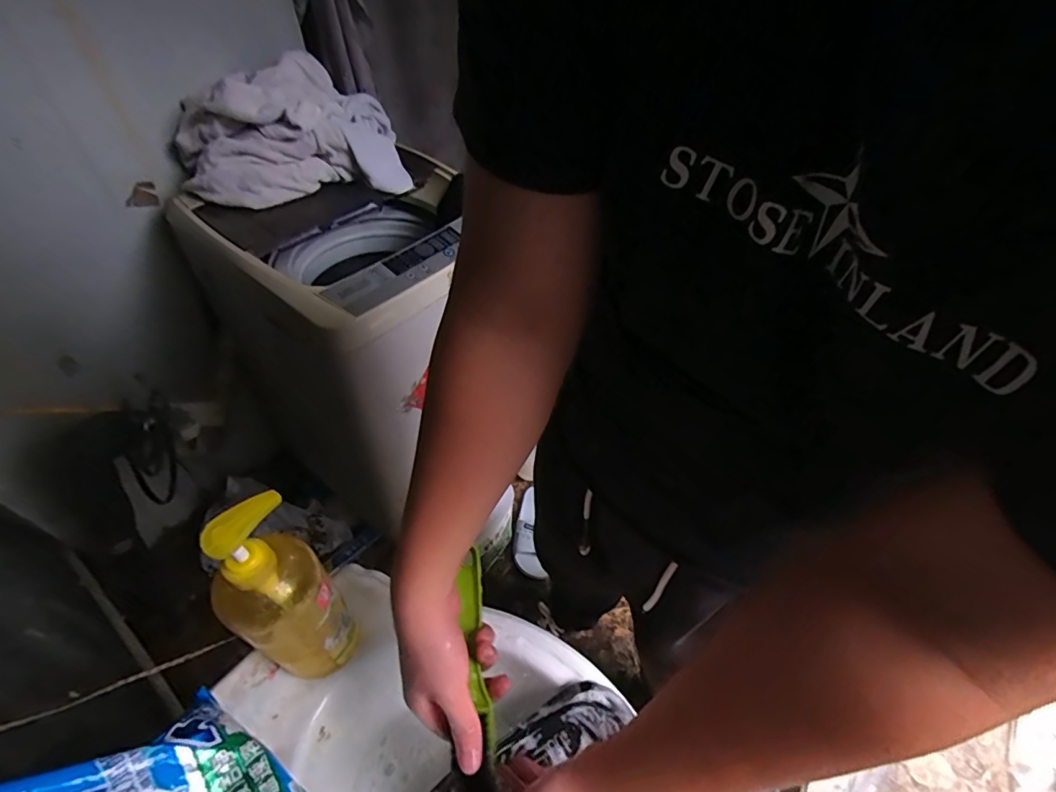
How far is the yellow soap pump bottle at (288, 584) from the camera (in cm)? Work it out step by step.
Opposite edges: (221, 512), (322, 677)
Real size ≈ 17.8 cm
Size in pixels = sqrt((322 - 221)^2 + (677 - 512)^2) = 193 px
Focal length ≈ 480 px
Depth = focal length * real size / size in pixels = 480 * 17.8 / 193 = 44.3 cm
